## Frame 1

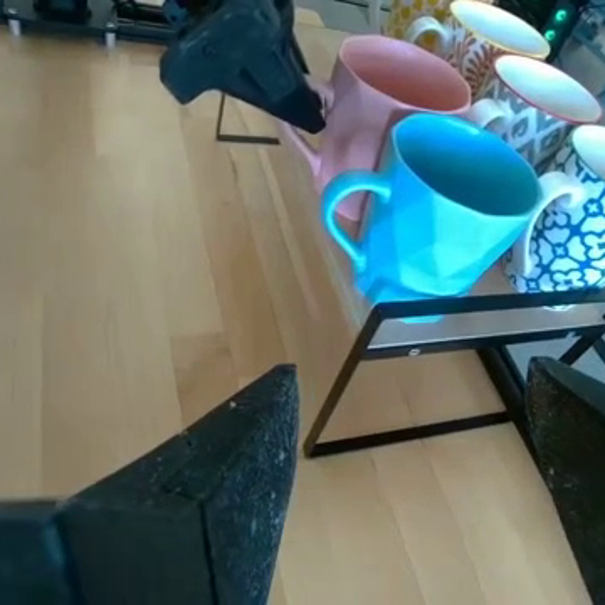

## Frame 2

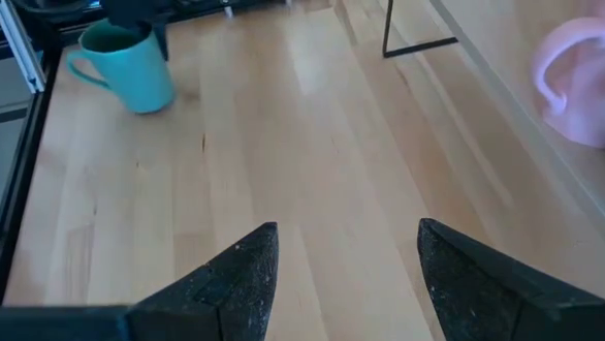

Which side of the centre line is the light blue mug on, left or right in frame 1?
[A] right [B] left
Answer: [A] right
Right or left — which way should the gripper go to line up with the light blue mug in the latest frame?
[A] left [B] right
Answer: [A] left
